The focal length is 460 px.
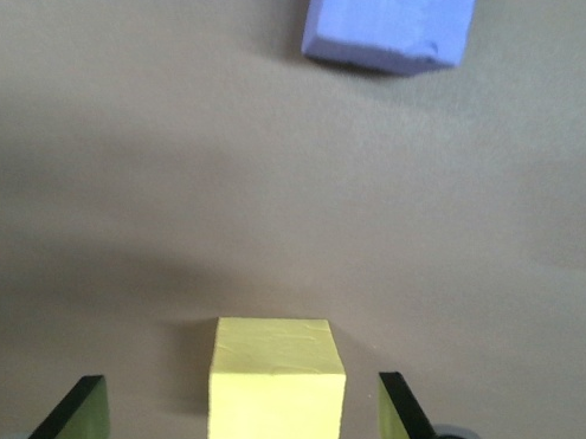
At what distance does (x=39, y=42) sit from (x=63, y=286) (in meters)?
0.131

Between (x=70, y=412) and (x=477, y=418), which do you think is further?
(x=477, y=418)

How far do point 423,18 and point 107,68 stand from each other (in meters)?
0.154

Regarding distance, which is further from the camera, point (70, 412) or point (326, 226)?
point (326, 226)

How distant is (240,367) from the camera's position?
217 mm

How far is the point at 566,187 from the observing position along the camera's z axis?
265 millimetres

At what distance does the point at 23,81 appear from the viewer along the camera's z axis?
22.5 cm

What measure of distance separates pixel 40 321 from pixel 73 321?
0.019 metres

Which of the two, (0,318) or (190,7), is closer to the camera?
(190,7)

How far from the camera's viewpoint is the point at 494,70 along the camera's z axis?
0.247m

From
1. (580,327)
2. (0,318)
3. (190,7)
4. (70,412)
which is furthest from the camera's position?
(580,327)

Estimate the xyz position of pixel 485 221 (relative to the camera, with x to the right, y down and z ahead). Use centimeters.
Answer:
(11.0, 0.1, 26.6)

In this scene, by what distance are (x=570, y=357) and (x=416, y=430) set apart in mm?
227

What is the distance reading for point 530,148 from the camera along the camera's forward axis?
25.8 centimetres

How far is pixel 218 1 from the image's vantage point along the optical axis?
8.89 inches

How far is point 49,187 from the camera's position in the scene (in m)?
0.239

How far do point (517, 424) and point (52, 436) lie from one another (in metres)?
0.288

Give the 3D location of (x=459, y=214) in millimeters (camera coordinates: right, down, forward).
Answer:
(94, -3, 263)

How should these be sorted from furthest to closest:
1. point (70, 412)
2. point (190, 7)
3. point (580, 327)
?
point (580, 327) > point (190, 7) > point (70, 412)

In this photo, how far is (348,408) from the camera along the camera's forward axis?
28.6 cm

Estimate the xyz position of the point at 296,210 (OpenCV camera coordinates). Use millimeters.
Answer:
(2, -5, 255)

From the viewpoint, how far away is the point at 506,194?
0.863 feet

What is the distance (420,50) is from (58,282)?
221 mm
